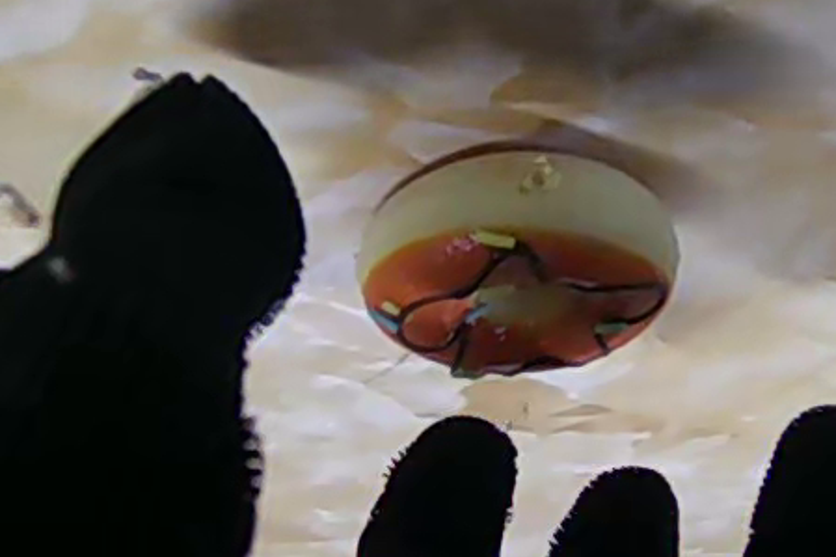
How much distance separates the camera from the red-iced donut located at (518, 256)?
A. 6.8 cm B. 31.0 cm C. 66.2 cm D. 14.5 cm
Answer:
D
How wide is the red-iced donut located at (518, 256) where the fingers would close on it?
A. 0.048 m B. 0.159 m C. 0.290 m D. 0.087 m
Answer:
A
